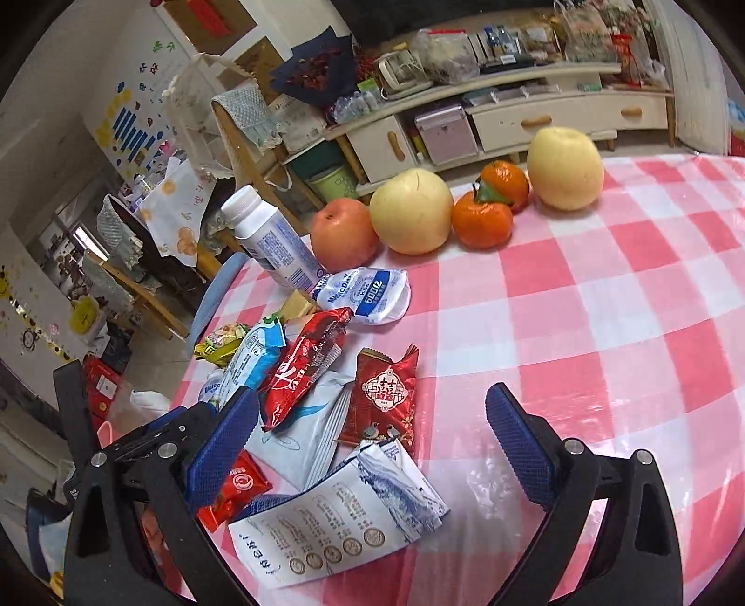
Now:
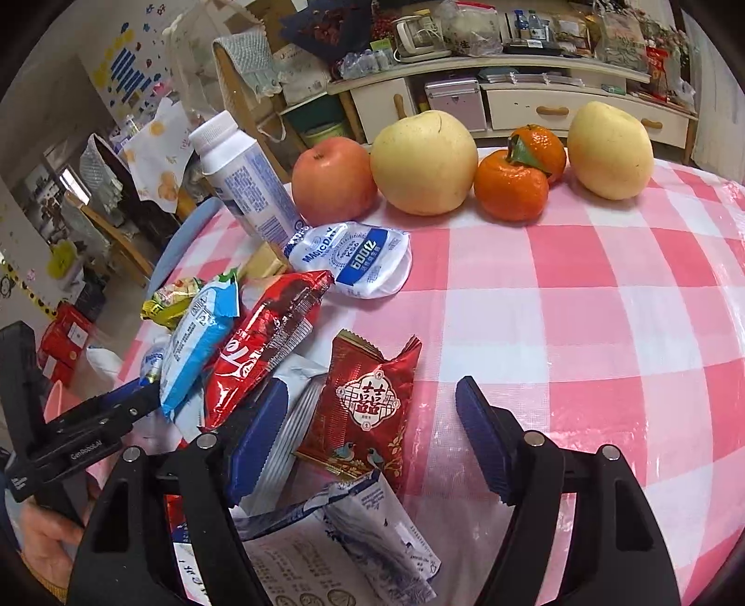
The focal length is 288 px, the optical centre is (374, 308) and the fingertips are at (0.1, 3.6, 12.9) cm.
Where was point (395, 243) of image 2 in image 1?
[395, 280]
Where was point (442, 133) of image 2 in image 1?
[420, 189]
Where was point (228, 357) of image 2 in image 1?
[281, 375]
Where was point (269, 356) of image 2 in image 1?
[312, 372]
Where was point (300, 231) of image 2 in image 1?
[322, 278]
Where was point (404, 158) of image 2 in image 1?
[394, 213]
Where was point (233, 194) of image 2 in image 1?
[265, 253]
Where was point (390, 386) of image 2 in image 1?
[399, 380]
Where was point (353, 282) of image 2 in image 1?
[368, 313]
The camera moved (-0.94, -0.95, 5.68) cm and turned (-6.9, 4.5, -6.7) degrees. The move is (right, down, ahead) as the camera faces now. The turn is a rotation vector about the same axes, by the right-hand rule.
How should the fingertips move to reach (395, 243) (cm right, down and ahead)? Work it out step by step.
Same point in image 1: (395, 280)
Lens distortion: small
Corrected for the turn = (395, 280) rotated by (6.9, -4.5, 6.7) degrees = (378, 246)
Shift in x = 378 − 395 = -17 px
Pixels from centre = 378 − 374 = 4 px
Depth = (focal length × move right − pixels from centre × move ahead) / shift = (288 × (-0.94) − 4 × 5.68) / (-17) = (-270.72 − 22.72) / (-17) = -293.44 / (-17) = 17.3 cm
Right of the camera = (x − centre x) × depth / focal length = (395 − 374) × 17.3 / 288 = 1.3 cm
Down from the camera = (y − centre y) × depth / focal length = (243 − 308) × 17.3 / 288 = -3.9 cm
From the fingertips = (right, down, depth) − fingertips = (1.3, -3.9, 17.3) − (0.1, 3.6, 12.9) = (1.2, -7.5, 4.4) cm
Between the fingers? no
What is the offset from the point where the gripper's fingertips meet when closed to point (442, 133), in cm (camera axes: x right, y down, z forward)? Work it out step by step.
Same point in image 1: (420, 189)
Lens distortion: too large to triangulate
Estimated depth ≈ 15.7 cm
Right of the camera ≈ 4.4 cm
Down from the camera ≈ -11.3 cm
From the fingertips = (right, down, depth) − fingertips = (4.4, -11.3, 15.7) − (0.1, 3.6, 12.9) = (4.3, -14.9, 2.8) cm
Between the fingers? no
